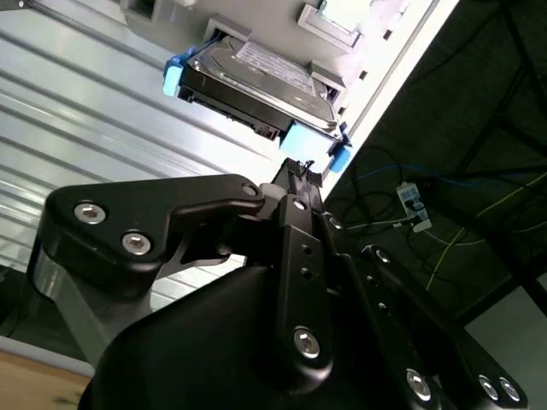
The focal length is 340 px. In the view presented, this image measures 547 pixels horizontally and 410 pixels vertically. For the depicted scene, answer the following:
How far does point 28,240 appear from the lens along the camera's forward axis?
0.464 meters

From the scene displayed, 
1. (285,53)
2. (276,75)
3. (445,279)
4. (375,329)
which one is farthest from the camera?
(445,279)

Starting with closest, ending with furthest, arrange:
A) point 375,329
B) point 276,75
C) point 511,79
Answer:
point 375,329 → point 276,75 → point 511,79

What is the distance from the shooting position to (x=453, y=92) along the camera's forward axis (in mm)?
1091

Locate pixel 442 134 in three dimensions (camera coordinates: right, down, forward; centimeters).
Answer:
(59.0, -23.9, 116.6)

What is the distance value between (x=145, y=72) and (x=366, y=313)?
0.333 m

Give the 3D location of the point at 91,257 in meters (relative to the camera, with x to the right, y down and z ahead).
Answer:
(-0.037, 0.011, 0.068)

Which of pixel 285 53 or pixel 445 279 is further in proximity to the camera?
pixel 445 279

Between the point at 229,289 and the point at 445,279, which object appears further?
the point at 445,279

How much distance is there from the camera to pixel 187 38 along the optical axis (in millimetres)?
312

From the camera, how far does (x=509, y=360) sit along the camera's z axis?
135.6 cm

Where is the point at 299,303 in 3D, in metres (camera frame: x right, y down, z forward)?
(0.006, 0.022, 0.073)

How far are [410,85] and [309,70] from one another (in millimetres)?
937

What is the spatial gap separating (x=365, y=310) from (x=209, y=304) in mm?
38

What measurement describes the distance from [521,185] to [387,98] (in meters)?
1.183

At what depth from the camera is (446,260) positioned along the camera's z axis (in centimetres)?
144.2

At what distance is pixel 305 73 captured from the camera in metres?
0.287

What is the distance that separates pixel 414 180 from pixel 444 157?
0.130 m

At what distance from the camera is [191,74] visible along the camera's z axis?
18.3cm

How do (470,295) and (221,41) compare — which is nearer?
(221,41)

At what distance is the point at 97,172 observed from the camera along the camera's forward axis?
0.400m

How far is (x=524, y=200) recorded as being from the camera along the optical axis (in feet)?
4.142

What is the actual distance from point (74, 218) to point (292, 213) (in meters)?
0.066
